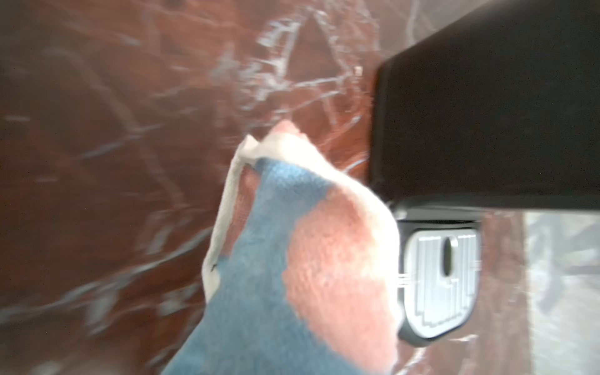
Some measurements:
### Give me the range from the camera to the silver slotted drip tray at pixel <441, 275>. Measure in m.
It's 0.157 meters away.

### How far away does pixel <55, 45> sit from the point where this was shot (m)?
Its depth is about 0.074 meters.

### Tell me the distance from the camera to pixel <95, 77>. Measure in m.
0.079 meters, roughly.

### Distance of pixel <522, 103> from the lens (m)?
Close to 0.096 meters.

### Give the depth of pixel <245, 82> relative to the camera. Measure in m.
Around 0.108 meters.

### Find the depth of pixel <240, 69>. Measure in m.
Roughly 0.107 meters from the viewpoint.

### Tell me how far into the scene pixel <161, 45> sits, measured from the camera. Measure in m.
0.090 meters, roughly.

### How far is pixel <88, 359> from where the picture was taken (m)?
I'd say 0.077 meters.

